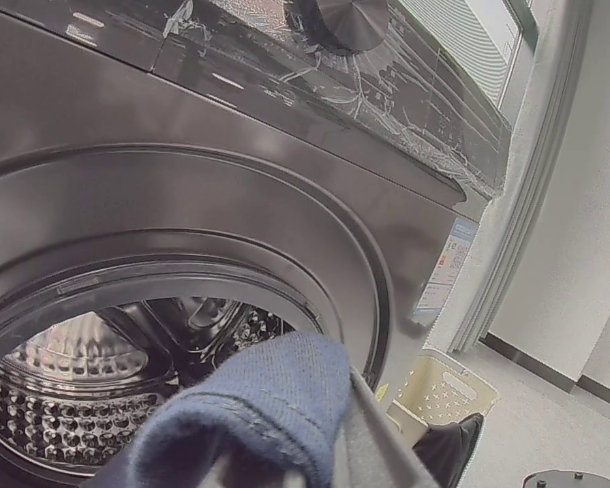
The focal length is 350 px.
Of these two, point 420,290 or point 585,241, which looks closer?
point 420,290

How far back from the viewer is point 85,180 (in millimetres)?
149

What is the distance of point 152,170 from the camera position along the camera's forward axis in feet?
0.54

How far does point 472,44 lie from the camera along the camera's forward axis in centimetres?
144.3

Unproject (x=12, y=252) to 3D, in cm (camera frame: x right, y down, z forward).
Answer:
(-14.1, 1.0, 14.4)

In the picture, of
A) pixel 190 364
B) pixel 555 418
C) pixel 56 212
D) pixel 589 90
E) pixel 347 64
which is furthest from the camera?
pixel 589 90

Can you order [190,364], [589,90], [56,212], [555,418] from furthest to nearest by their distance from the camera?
[589,90], [555,418], [190,364], [56,212]

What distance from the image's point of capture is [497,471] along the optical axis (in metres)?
1.04

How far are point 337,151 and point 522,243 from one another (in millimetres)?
2312

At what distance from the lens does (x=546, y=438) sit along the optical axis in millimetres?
1315

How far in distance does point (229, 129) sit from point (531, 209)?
232.5 cm

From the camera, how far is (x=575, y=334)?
1.91 m

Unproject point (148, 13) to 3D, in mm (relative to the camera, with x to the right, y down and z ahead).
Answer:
(-69, -96, 123)

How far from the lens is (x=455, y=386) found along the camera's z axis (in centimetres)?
92.5

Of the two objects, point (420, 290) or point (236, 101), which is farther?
point (420, 290)

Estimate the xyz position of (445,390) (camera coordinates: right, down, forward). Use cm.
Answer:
(38.7, 42.3, 94.2)

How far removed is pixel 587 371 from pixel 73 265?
110.19 inches

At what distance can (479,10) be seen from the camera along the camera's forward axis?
1.37 metres

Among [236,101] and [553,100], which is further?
[553,100]

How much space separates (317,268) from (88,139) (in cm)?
17.6

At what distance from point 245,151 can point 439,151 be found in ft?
0.54

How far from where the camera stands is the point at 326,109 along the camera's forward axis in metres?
0.20

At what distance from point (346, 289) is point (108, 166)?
0.20 m
